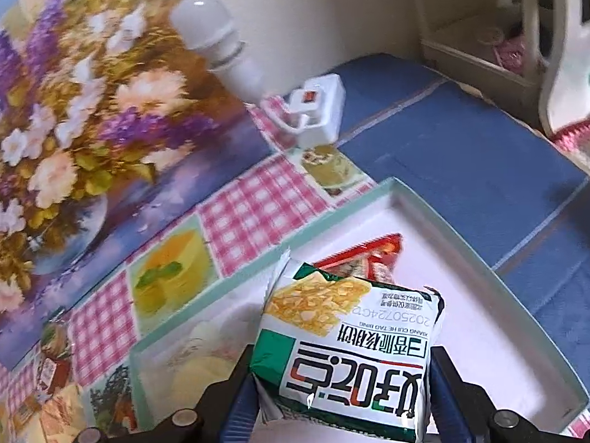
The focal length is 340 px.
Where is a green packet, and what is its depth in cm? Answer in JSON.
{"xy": [342, 350], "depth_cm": 10.5}
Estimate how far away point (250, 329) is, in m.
0.276
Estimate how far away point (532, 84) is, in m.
0.340
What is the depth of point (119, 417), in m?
0.267
